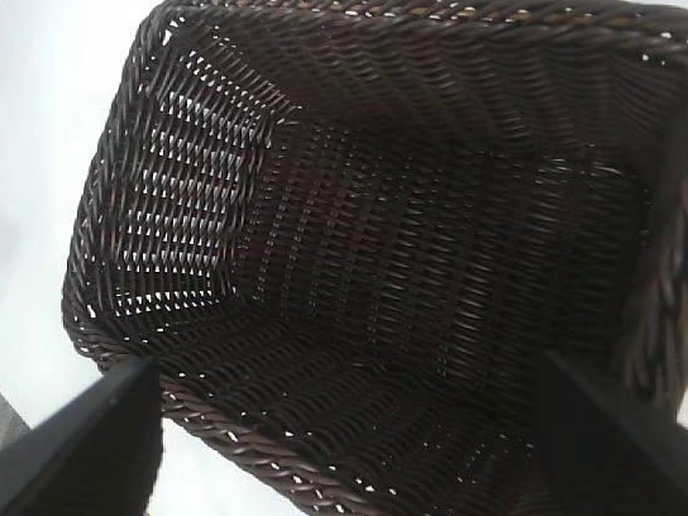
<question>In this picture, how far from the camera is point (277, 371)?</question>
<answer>about 323 millimeters</answer>
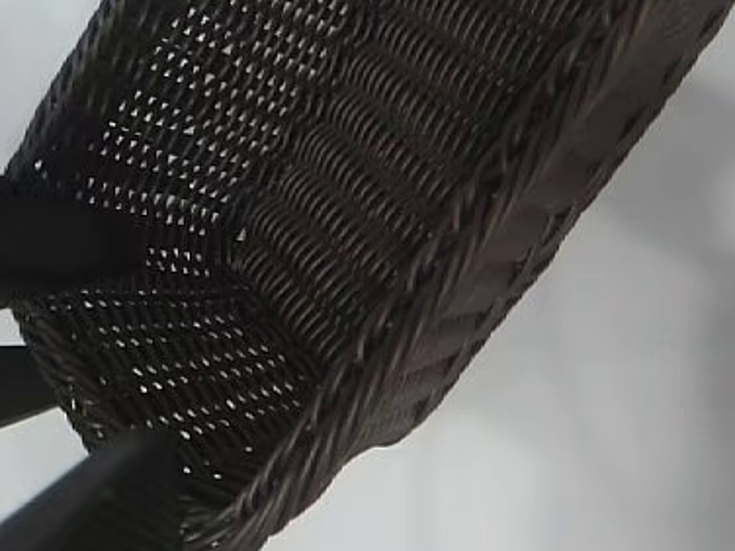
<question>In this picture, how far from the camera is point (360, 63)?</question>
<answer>about 422 millimeters</answer>
